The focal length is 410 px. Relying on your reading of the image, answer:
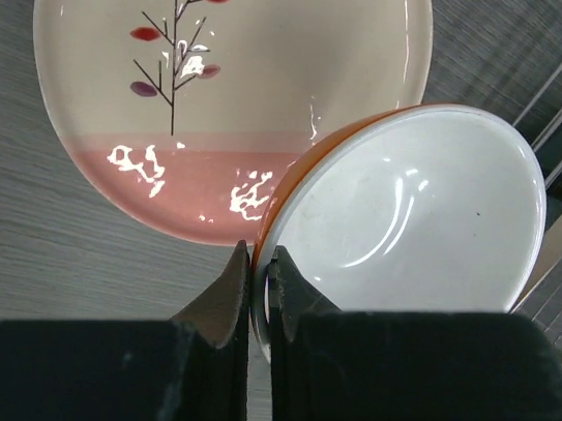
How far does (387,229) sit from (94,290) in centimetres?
17.9

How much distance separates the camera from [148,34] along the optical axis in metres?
0.193

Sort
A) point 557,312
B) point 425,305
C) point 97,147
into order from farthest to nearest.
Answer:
point 557,312
point 97,147
point 425,305

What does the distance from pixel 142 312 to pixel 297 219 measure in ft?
0.477

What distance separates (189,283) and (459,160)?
0.184 meters

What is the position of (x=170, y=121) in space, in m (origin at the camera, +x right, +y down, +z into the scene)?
(-0.060, -0.048, 0.216)

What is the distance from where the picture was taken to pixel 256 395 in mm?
339

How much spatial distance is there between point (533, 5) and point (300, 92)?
0.169 m

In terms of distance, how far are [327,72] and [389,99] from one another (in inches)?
1.72

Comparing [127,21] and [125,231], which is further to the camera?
[125,231]

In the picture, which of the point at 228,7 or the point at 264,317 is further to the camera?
the point at 228,7

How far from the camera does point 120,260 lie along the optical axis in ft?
0.804

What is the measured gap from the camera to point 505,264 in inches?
6.44

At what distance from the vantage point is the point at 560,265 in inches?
15.90

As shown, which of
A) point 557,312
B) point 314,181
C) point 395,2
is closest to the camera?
point 314,181

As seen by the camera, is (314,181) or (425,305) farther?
(425,305)

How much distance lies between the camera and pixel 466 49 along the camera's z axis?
10.26 inches

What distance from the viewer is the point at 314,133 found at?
0.250 m

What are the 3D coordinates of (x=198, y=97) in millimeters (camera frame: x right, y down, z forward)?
(-45, -61, 216)

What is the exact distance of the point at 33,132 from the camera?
198 mm

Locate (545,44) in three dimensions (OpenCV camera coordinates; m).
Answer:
(0.184, -0.115, 0.280)

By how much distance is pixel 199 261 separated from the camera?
264 millimetres

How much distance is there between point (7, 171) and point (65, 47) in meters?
0.070
